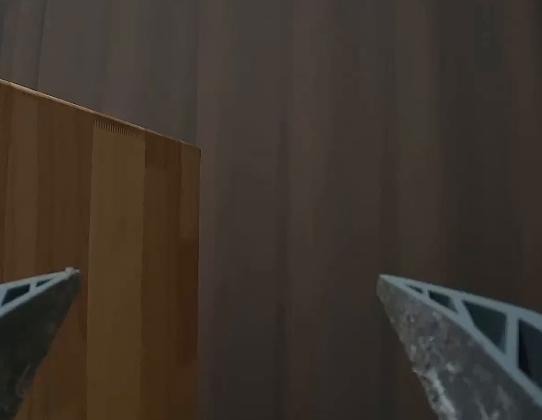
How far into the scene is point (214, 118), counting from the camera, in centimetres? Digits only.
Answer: 103.1
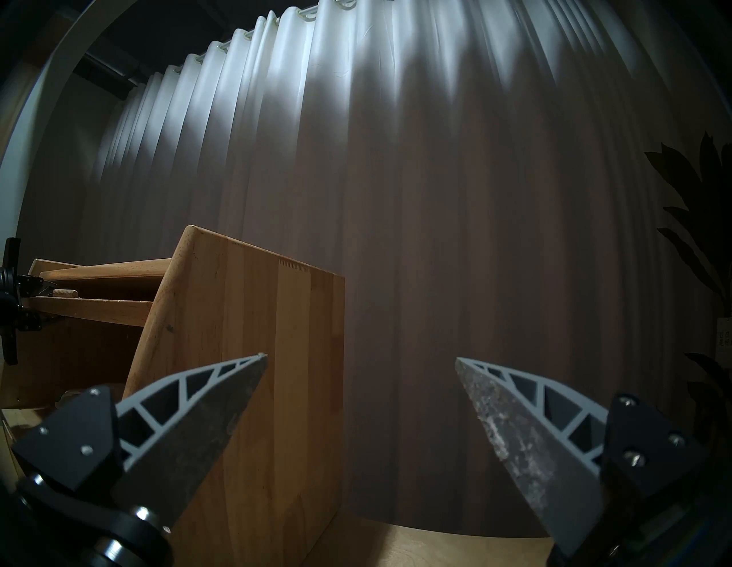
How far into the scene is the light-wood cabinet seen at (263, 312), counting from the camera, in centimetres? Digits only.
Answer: 25.7
